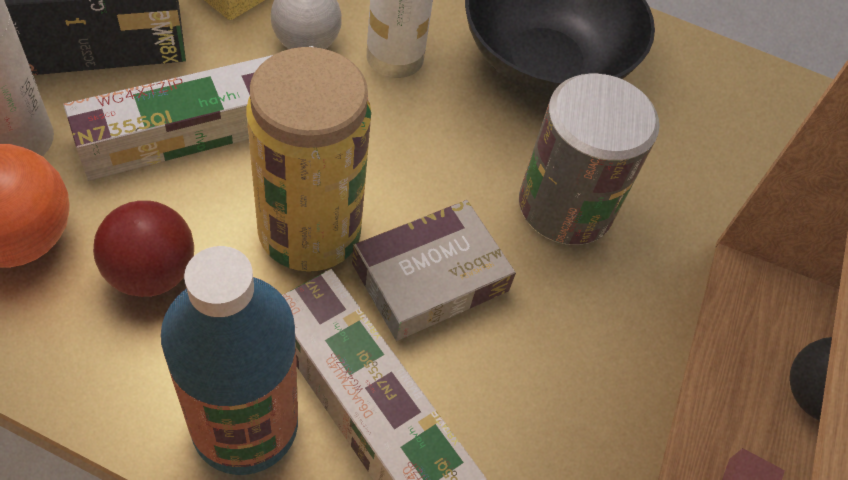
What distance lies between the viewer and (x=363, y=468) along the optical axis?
1.778 ft

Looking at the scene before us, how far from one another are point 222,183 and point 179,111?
0.060m

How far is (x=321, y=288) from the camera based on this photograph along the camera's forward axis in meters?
0.557

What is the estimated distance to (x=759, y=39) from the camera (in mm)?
2075

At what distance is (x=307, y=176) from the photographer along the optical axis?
51.4cm

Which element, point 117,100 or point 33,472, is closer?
point 117,100

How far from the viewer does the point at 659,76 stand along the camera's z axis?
0.753 meters

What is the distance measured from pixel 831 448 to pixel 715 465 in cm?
24.4

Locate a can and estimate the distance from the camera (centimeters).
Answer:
[587, 157], 56.1 centimeters

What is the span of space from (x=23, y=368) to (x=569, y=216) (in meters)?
0.373

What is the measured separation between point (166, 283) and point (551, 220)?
26.7 cm

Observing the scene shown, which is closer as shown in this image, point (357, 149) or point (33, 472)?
point (357, 149)

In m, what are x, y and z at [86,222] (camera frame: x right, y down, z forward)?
(-0.236, -0.012, 0.615)

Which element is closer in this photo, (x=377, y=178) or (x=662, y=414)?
(x=662, y=414)

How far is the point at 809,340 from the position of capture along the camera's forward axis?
0.619 meters

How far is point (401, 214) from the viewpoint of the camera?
64.7 cm

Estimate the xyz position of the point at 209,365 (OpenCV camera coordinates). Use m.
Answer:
(-0.102, 0.060, 0.417)

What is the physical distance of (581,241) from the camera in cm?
64.1

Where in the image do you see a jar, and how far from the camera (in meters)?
[308,156], 0.500 meters
